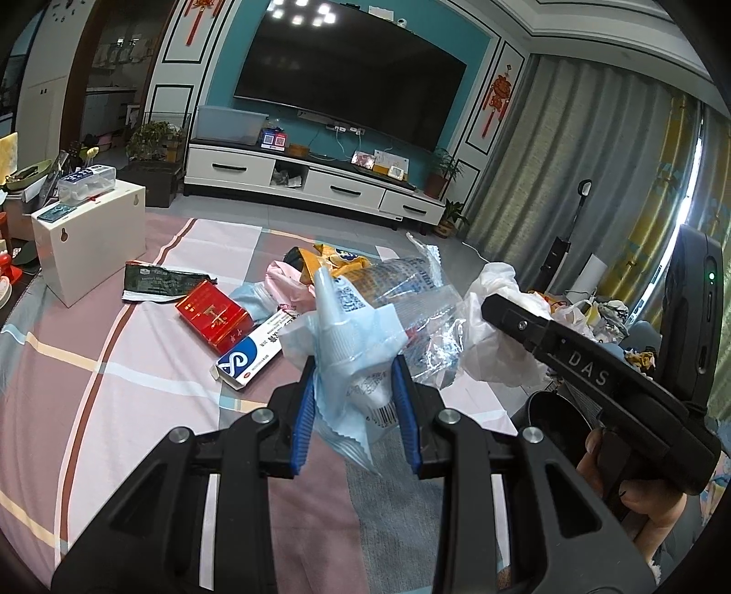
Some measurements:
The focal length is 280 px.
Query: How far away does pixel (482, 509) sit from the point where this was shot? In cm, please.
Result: 4.2 centimetres
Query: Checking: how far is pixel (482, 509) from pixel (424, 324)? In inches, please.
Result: 4.0 inches
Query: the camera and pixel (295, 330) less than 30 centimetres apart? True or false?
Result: true
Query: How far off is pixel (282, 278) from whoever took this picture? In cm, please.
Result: 36.4 centimetres
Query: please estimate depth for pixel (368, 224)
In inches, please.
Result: 85.1 inches
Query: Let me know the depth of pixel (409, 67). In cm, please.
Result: 165.8 centimetres
